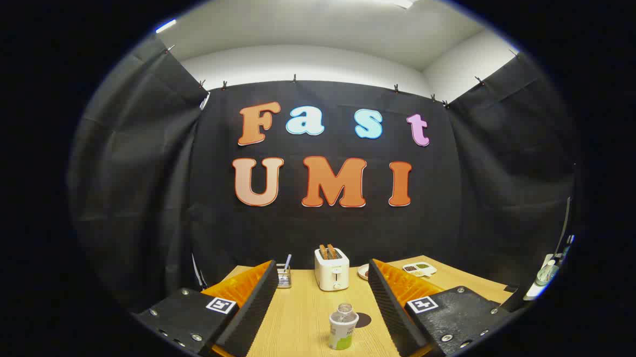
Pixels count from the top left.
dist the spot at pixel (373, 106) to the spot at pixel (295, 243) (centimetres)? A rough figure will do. roughly 114cm
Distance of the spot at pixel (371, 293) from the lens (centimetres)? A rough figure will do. roughly 52cm
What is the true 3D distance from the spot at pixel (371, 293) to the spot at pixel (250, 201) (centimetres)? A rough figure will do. roughly 79cm
